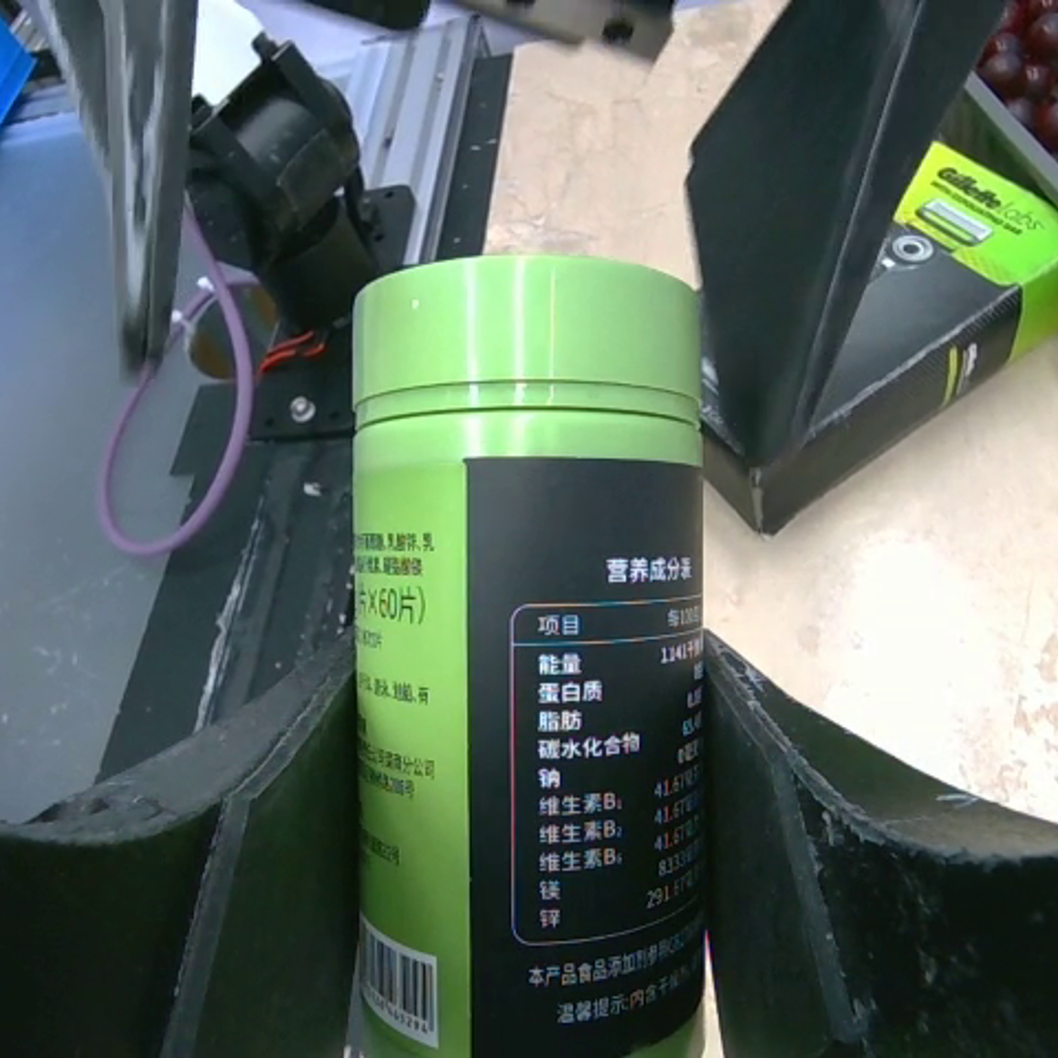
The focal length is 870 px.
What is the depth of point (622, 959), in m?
0.10
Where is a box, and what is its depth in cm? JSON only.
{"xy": [977, 270], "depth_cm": 36.1}
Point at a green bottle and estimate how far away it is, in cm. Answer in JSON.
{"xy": [527, 386], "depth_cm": 9.9}
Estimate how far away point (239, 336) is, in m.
0.44
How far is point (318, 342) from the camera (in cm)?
50.0
